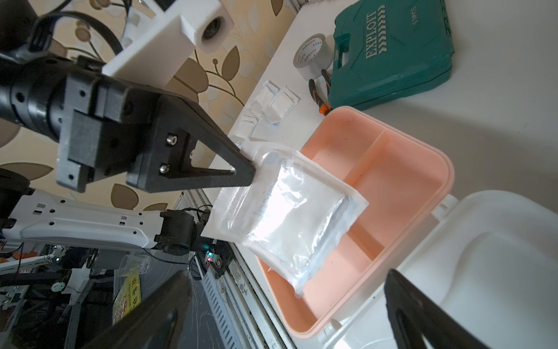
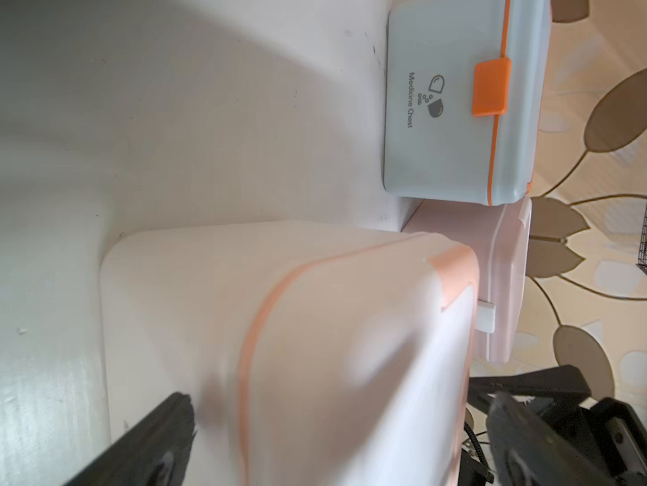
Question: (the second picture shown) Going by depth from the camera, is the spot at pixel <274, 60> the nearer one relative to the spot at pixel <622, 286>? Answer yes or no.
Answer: yes

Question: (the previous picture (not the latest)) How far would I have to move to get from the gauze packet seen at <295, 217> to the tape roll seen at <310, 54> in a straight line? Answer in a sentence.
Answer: That's roughly 45.4 cm.

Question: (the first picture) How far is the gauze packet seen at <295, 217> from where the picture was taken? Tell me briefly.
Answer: Estimated at 16.3 cm.

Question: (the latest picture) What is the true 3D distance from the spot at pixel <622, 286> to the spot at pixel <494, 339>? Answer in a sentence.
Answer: I get 30.0 cm.

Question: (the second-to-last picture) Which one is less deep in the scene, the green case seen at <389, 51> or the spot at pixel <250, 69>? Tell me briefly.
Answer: The green case seen at <389, 51>, I think.

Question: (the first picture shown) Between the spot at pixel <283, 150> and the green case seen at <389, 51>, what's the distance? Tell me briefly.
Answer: Best guess: 30.3 cm.

